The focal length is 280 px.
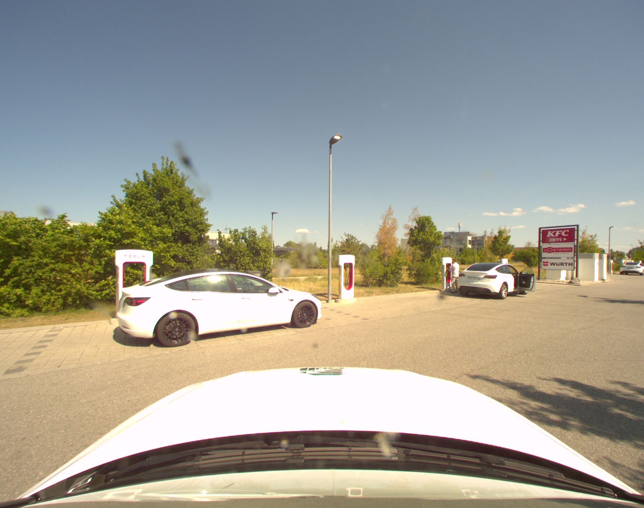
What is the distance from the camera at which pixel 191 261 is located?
39.7ft

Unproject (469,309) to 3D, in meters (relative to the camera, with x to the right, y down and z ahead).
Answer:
(4.95, 1.86, 9.31)

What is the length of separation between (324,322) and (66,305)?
313 inches

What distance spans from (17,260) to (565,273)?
32.4 meters

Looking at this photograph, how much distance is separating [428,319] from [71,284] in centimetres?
1039

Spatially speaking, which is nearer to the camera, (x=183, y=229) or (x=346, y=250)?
(x=183, y=229)

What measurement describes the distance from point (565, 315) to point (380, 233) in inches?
1067

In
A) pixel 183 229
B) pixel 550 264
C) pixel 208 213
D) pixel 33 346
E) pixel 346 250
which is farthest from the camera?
pixel 346 250

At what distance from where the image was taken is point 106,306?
28.5ft

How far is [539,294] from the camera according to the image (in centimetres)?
1431

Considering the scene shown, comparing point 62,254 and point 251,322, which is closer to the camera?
point 251,322

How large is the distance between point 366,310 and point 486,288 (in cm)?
655

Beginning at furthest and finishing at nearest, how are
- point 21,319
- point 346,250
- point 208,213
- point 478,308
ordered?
1. point 346,250
2. point 208,213
3. point 478,308
4. point 21,319

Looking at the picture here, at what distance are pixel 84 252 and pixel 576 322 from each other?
14.0m

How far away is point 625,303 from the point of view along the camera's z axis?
1070 centimetres

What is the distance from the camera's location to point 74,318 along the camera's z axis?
697 cm

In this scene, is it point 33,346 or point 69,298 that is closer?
point 33,346

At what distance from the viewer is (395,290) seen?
13733 millimetres

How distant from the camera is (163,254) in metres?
9.53

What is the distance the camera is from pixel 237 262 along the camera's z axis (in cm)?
1052

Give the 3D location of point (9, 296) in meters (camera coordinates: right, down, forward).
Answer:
(-8.12, 1.08, 7.03)

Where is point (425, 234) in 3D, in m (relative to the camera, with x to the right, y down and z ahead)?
(8.89, -1.61, 23.98)

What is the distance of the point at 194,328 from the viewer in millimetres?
5468
